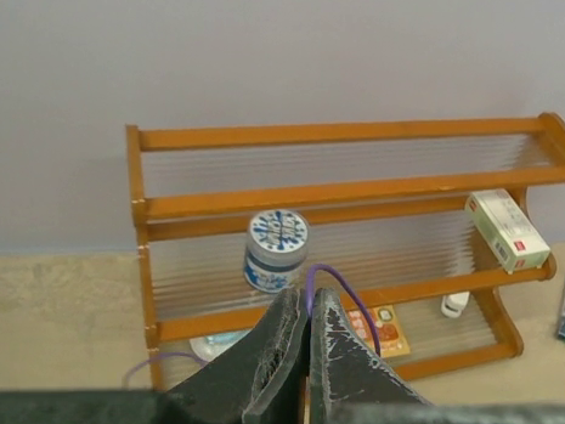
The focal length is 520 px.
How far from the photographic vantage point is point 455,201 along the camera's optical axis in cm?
68.7

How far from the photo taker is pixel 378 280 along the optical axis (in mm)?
625

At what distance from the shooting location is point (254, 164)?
2.106 feet

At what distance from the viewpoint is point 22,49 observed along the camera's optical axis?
0.53 m

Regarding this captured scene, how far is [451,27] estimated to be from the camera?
55.1cm

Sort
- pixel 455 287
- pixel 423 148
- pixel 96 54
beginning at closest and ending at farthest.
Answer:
pixel 96 54, pixel 455 287, pixel 423 148

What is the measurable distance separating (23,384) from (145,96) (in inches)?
14.09

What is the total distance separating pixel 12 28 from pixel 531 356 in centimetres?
75.5

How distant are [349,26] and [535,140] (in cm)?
28.0

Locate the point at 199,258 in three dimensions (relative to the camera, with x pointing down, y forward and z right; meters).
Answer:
(0.059, 0.686, -0.103)

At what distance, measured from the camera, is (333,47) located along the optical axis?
1.823ft

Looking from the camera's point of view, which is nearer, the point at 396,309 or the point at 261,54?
the point at 261,54

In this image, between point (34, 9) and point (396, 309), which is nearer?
point (34, 9)

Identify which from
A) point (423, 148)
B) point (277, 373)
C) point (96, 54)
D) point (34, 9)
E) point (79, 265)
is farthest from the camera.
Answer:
point (79, 265)

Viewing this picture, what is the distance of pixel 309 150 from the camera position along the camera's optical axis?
63.6cm

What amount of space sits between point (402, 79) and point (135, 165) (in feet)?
1.05

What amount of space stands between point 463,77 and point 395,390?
23.29 inches

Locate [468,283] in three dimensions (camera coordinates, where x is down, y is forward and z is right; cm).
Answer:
(8.5, 60.0, 22.1)

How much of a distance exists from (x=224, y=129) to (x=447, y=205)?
330 mm

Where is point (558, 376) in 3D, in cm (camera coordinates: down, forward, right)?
(23.7, 71.3, 39.8)

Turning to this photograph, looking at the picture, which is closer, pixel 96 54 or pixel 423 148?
pixel 96 54

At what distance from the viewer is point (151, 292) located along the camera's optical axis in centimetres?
53.1

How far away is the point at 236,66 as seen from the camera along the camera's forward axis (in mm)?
561
